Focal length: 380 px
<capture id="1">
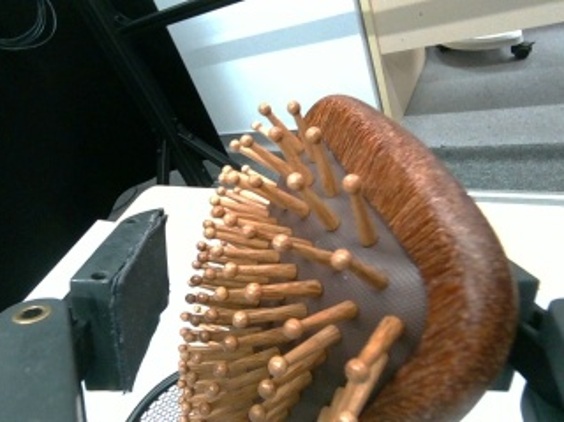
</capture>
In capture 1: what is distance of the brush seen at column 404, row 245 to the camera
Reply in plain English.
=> About 6 cm.
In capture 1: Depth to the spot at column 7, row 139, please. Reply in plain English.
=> I'd say 112 cm.
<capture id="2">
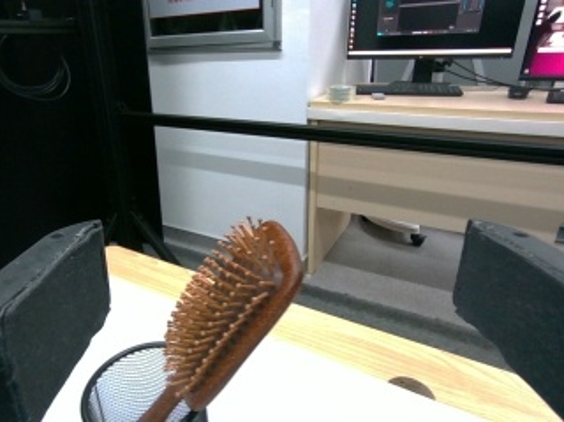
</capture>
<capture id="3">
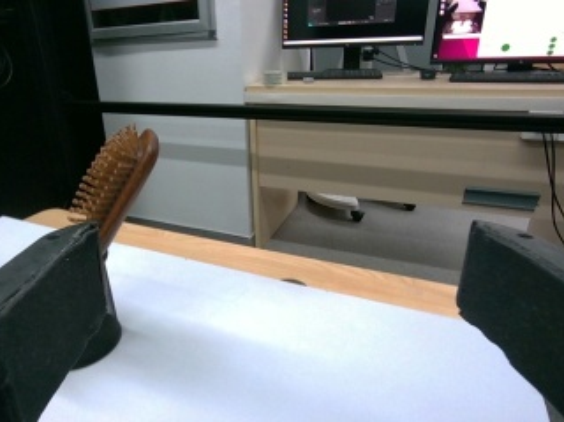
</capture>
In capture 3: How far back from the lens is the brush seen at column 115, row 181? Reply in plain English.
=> I'd say 30 cm.
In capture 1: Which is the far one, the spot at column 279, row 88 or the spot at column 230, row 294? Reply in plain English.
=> I think the spot at column 279, row 88.
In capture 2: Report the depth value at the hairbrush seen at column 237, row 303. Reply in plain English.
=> Roughly 22 cm from the viewpoint.
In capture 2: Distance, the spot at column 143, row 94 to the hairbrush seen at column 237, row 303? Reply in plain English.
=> Just about 136 cm.
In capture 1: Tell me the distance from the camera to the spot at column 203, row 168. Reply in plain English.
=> It's about 157 cm away.
